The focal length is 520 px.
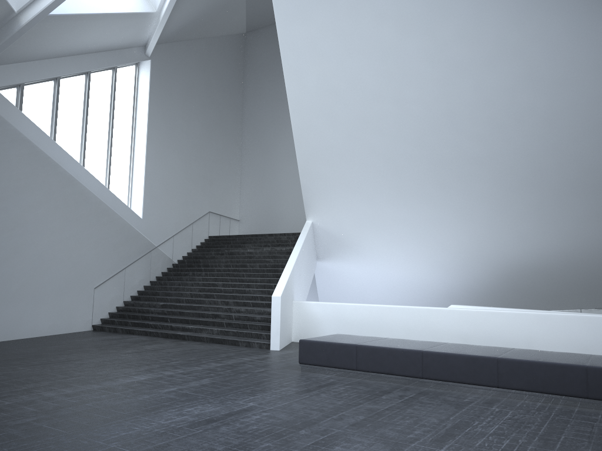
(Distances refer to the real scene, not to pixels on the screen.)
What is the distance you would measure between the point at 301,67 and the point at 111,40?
6.64 meters

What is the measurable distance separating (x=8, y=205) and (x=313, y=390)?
31.3 feet

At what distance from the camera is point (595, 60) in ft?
30.7

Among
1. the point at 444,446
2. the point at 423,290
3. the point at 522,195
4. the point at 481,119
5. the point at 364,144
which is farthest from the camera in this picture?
the point at 423,290

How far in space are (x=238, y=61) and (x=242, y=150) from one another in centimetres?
453

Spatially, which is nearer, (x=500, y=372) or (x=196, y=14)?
(x=500, y=372)

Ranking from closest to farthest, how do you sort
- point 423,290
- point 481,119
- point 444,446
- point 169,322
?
point 444,446, point 481,119, point 169,322, point 423,290

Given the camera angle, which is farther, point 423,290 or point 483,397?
point 423,290

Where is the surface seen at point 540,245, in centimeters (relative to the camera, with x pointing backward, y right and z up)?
(-1326, 609, -50)

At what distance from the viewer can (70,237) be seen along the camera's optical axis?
15.0 m

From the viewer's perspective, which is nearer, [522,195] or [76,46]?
[522,195]

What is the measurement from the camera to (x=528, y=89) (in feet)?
34.2

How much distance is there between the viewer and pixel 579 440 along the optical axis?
552cm

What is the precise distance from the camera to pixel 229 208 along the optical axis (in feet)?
83.9

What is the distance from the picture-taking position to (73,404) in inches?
260

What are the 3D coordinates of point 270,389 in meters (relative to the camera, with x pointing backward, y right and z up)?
(-7.81, -0.46, -2.45)

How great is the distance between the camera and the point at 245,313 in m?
14.6

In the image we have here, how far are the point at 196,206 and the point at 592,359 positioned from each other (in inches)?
679

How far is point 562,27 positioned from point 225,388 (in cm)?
842

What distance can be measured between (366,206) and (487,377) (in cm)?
873

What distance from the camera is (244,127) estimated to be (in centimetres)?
2718

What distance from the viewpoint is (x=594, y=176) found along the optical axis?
11.0 metres

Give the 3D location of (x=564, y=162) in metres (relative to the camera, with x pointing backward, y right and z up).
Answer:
(-11.19, 5.66, 1.34)
